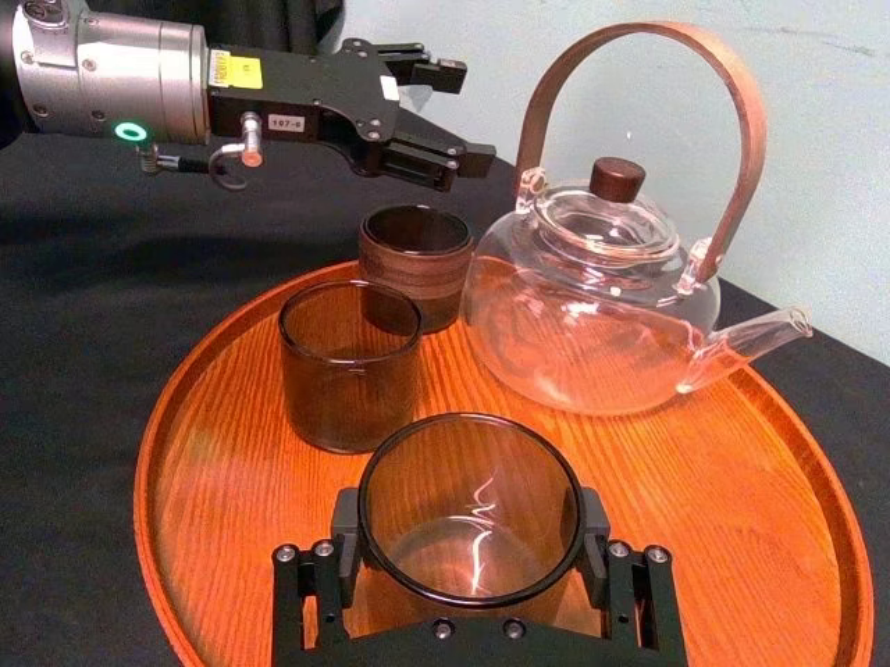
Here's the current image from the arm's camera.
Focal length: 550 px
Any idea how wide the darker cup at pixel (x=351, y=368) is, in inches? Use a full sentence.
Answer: The darker cup at pixel (x=351, y=368) is roughly 2.4 in across.
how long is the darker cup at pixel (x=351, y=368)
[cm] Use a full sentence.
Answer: At its longest, the darker cup at pixel (x=351, y=368) measures roughly 8.6 cm.
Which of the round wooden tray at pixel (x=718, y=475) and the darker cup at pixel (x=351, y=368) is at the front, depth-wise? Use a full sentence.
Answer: Looking at the round wooden tray at pixel (x=718, y=475) and the darker cup at pixel (x=351, y=368), the camera sits closer to the darker cup.
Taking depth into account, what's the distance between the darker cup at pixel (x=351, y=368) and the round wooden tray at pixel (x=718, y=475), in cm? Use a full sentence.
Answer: Measured in 3D, the distance from the darker cup at pixel (x=351, y=368) to the round wooden tray at pixel (x=718, y=475) is 19.1 cm.
